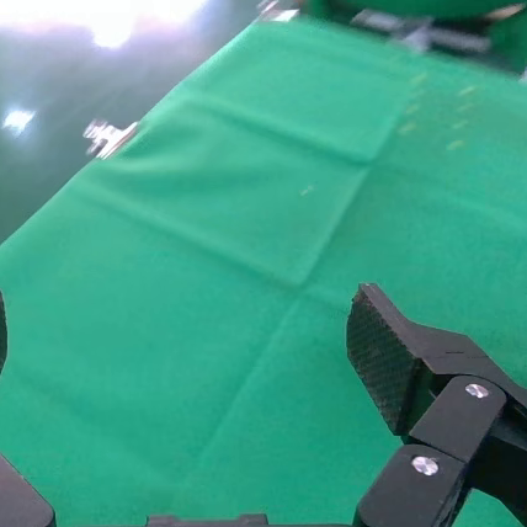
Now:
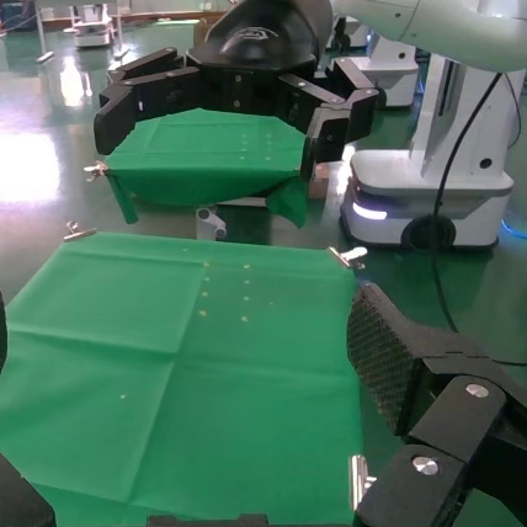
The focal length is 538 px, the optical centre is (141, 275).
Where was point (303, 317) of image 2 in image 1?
[525, 158]
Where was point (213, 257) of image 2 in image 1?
[425, 74]
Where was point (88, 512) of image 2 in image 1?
[259, 288]
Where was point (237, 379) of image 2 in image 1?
[434, 205]
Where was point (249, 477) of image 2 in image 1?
[432, 300]
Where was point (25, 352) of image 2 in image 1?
[207, 125]
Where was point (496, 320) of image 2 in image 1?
out of view
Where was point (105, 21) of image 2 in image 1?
out of view
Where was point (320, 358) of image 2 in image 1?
out of view
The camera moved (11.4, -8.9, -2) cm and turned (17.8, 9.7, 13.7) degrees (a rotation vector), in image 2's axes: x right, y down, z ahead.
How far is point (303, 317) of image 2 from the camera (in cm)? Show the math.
Same point in image 1: (525, 158)
Lens distortion: too large to triangulate
Depth ~ 86.4 cm
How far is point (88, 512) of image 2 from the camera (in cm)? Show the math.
Same point in image 1: (259, 288)
Lens distortion: small
With the camera's turn undone = (259, 288) rotated by (-17.8, -9.7, -13.7) degrees = (190, 440)
Shift in x = 190 - 88 = 102 px
Pixels from centre = 190 - 141 = 49 px
Depth = (focal length * move right - pixels from centre * move ahead) / shift = (538 * 11.4 - 49 * (-2)) / 102 = (6133.2 - (-98)) / 102 = 6231.2 / 102 = 61.1 cm
